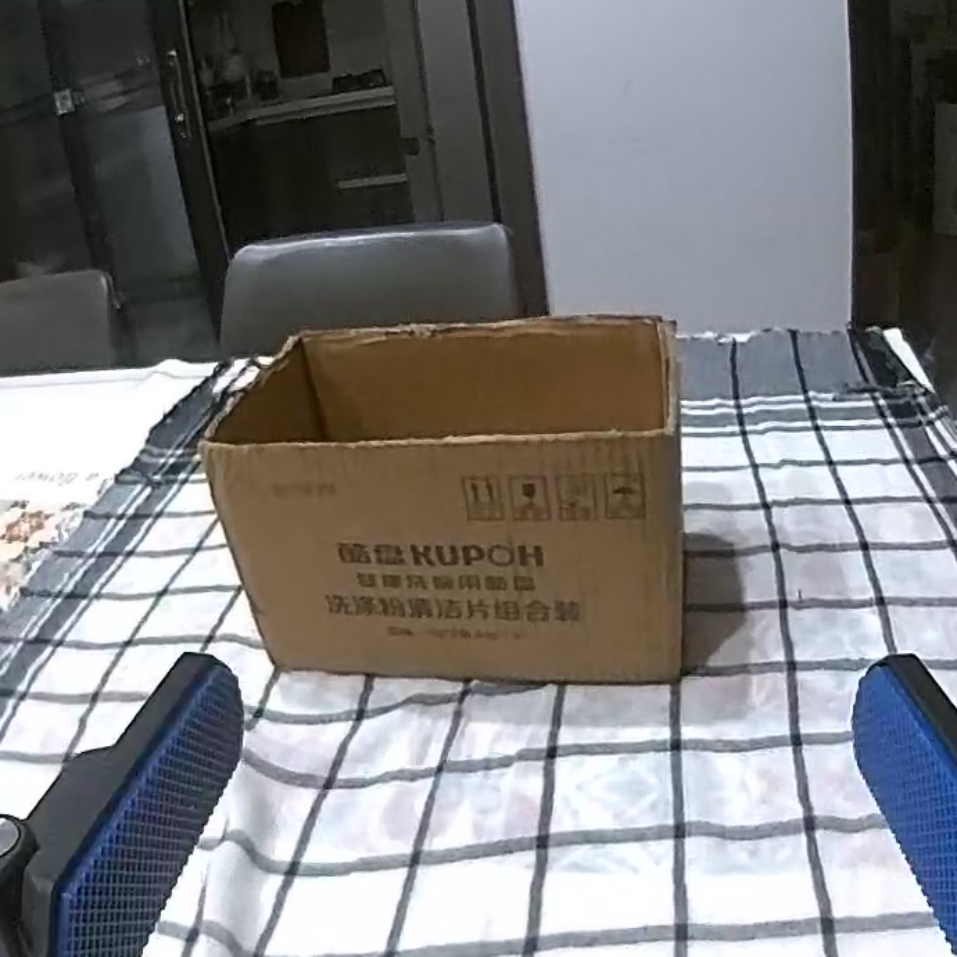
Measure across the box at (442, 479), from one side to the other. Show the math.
Real size ≈ 20.3 cm
Edges: (442, 328), (442, 676)
Size in pixels = 676 − 328 = 348 px
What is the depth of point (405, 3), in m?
1.645
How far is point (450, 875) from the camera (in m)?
0.338
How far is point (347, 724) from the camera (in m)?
0.425
